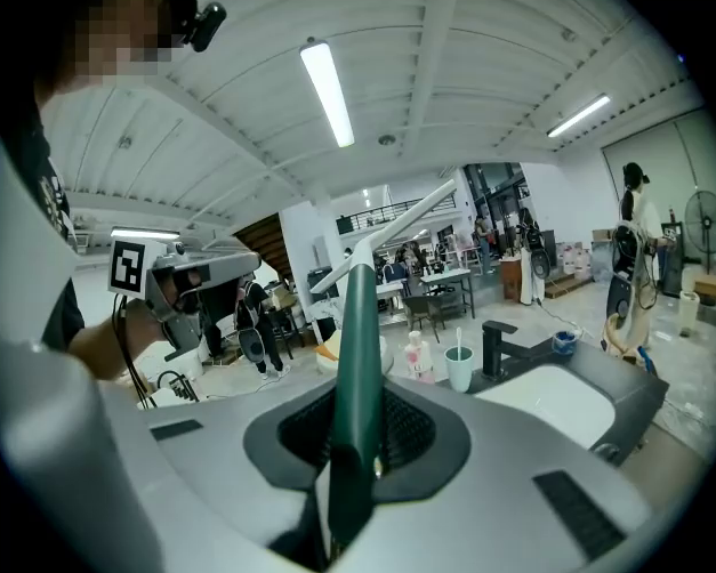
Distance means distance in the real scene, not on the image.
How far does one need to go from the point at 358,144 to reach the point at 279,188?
155.7 centimetres

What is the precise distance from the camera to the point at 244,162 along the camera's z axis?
175.9 cm

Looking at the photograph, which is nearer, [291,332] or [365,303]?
[365,303]

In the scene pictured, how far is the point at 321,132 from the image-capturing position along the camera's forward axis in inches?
66.35

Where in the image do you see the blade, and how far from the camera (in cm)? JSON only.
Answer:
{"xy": [401, 222], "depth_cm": 17.8}

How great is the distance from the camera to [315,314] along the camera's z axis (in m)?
2.591

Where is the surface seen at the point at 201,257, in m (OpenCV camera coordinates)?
(-4.022, -0.757, 3.527)

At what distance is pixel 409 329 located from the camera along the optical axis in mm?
2631

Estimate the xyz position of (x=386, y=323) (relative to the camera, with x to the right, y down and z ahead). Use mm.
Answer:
(465, 607, 2752)

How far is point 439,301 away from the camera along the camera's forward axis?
214.5 cm

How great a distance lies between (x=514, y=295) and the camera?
2427 mm

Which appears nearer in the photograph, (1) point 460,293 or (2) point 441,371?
(2) point 441,371

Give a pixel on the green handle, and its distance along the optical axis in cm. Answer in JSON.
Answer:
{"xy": [361, 368], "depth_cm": 8.4}

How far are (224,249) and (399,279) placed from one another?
447.0 cm

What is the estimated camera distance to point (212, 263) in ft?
0.531

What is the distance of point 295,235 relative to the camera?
3.447 metres

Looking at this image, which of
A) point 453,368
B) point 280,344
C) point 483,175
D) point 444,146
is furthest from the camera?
point 483,175

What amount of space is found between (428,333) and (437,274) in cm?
97.9

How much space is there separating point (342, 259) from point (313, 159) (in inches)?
65.06
